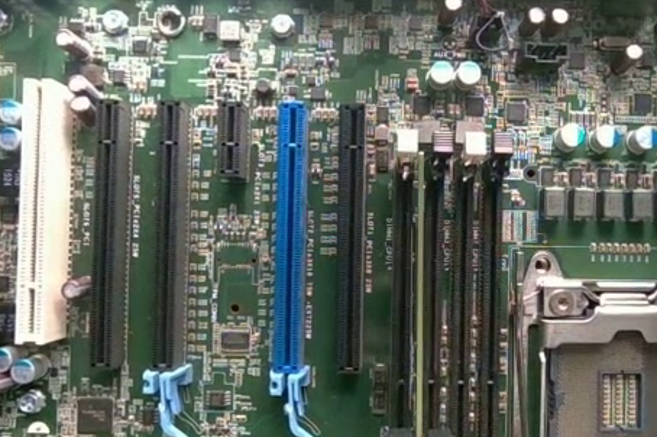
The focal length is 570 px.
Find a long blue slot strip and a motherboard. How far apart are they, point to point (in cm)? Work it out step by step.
Long blue slot strip: at (291, 375), depth ≈ 18.7 cm
Motherboard: at (271, 232), depth ≈ 20.0 cm
Difference in the image plane ≈ 4.8 cm
Depth difference = 20.0 − 18.7 = 1.3 cm
Total distance = √(difference in the image plane² + depth difference²) = √(4.8² + 1.3²) = 5.0 cm
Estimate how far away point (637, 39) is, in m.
0.21
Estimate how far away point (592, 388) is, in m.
0.20
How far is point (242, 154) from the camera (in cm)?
19.4
